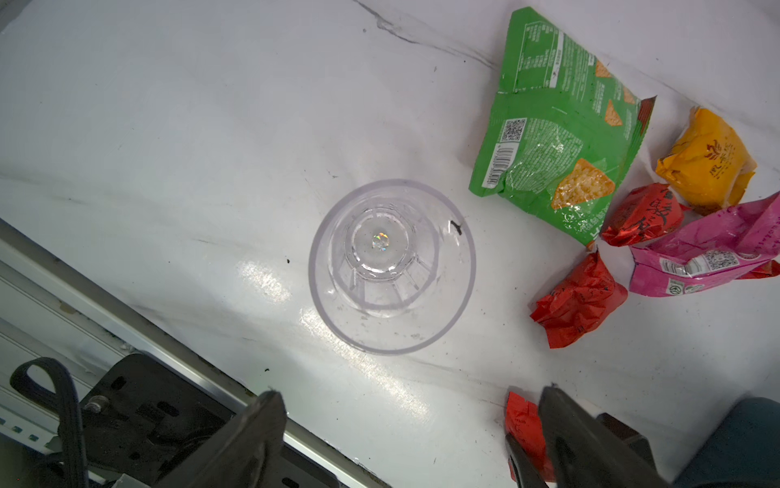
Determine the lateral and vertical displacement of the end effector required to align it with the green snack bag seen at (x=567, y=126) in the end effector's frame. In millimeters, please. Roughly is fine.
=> 116 to the right and 71 up
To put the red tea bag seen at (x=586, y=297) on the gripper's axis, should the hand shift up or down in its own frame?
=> down
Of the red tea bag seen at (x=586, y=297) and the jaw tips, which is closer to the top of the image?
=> the red tea bag seen at (x=586, y=297)
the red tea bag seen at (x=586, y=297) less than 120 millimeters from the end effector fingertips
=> no
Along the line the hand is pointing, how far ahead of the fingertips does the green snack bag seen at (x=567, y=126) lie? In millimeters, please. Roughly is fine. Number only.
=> 139
